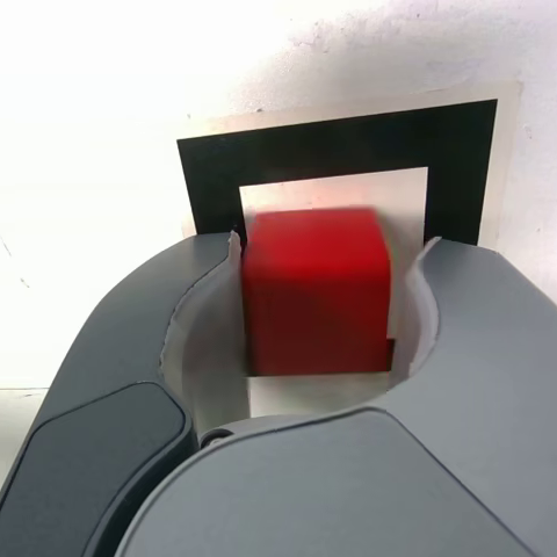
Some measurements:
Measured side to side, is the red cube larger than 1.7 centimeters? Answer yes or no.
Yes
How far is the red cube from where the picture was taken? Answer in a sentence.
It's 11.9 centimeters away.
